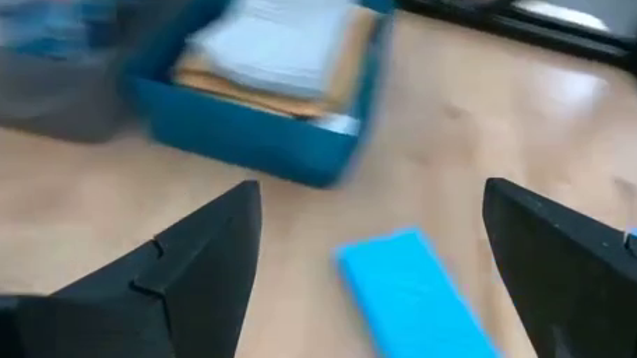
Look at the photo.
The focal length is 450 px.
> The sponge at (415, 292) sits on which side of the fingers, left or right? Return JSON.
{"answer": "right"}
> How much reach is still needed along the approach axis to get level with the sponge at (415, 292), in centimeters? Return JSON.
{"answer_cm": 13.6}
